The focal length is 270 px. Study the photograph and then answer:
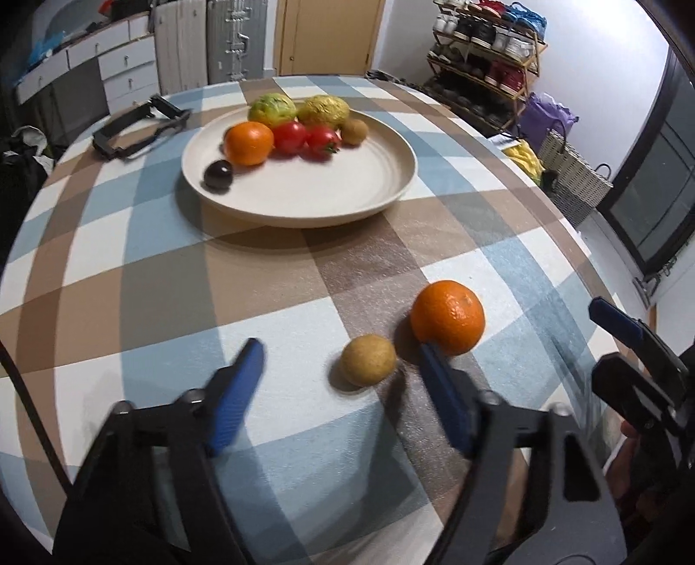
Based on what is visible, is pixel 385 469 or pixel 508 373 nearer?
pixel 385 469

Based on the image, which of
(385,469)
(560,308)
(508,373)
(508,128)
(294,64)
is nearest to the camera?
(385,469)

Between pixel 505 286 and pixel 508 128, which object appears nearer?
pixel 505 286

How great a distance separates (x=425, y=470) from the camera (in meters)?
0.125

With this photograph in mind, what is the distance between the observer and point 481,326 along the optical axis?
5.95 inches

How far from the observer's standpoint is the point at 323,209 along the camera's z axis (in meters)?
0.228

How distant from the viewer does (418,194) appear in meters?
0.272

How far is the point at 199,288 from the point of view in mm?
173

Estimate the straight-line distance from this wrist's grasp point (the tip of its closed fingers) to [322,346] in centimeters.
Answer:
3.8

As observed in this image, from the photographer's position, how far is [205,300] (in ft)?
0.555

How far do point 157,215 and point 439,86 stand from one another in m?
2.187

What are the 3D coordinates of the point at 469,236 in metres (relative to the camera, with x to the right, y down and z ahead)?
(0.131, -0.038, 0.248)

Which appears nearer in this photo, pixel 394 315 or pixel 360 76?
pixel 394 315

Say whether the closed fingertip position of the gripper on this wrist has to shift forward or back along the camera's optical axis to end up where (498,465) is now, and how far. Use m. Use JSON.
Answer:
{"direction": "back", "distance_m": 0.086}

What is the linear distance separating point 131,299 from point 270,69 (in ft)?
9.460

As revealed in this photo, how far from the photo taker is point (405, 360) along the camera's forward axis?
0.167 metres

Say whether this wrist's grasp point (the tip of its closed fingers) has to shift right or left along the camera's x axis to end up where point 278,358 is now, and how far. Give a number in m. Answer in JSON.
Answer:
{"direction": "left", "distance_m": 0.038}

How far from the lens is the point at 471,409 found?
70 mm

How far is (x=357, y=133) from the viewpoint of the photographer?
287 millimetres

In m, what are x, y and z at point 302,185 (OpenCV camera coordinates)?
(-0.037, -0.084, 0.246)

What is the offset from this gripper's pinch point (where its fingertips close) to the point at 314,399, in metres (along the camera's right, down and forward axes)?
(-0.016, 0.040, 0.014)

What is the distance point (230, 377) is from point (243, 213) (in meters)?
0.126

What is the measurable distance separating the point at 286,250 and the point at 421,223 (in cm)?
13.0

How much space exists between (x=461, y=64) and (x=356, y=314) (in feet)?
6.827

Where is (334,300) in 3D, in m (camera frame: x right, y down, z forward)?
(-0.005, 0.019, 0.186)

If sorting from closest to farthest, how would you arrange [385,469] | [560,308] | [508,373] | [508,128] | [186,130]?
[385,469]
[508,373]
[560,308]
[186,130]
[508,128]

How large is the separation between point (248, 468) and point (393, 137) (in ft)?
1.131
